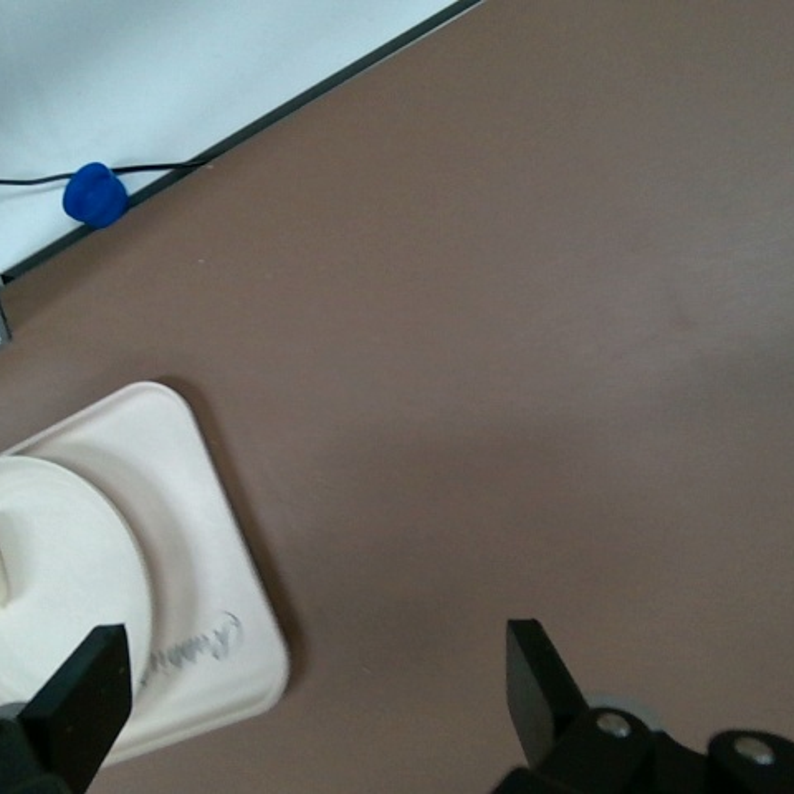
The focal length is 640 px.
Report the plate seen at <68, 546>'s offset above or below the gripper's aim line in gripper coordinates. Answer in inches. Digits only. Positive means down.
3

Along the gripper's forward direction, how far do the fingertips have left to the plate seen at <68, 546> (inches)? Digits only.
10

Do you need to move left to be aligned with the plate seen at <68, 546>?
Yes

